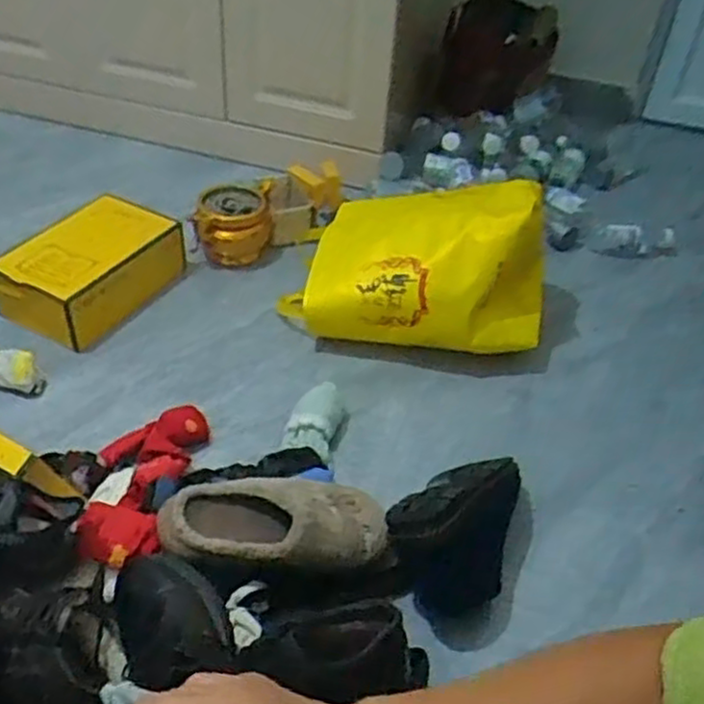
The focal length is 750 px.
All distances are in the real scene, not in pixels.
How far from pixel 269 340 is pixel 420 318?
268 mm

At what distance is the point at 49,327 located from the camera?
1200 millimetres

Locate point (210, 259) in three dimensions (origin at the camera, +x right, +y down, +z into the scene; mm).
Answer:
(-260, -170, 1375)

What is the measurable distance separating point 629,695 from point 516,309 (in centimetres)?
82.9

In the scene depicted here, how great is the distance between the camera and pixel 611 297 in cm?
139.8

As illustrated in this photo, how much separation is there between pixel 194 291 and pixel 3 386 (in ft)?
1.216

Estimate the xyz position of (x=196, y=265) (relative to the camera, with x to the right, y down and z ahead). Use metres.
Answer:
(-0.284, -0.157, 1.370)

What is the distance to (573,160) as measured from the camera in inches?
65.51

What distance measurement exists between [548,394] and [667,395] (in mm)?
202

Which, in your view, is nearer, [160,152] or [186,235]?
[186,235]

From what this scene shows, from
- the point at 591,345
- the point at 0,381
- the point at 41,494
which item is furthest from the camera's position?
the point at 591,345

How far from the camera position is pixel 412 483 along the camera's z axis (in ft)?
3.426

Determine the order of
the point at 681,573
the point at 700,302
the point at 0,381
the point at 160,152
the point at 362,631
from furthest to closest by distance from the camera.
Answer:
the point at 160,152 > the point at 700,302 > the point at 0,381 > the point at 681,573 > the point at 362,631

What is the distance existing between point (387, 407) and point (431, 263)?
230 millimetres

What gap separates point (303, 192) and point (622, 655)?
49.03 inches

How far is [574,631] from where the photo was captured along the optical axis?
3.010 feet

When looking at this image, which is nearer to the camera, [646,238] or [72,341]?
[72,341]

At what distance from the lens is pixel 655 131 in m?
1.939

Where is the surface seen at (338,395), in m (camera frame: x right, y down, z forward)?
(-0.021, 0.066, 1.126)

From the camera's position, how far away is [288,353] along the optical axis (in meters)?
1.235

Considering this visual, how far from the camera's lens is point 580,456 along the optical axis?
1106 mm

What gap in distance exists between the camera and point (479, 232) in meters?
1.110
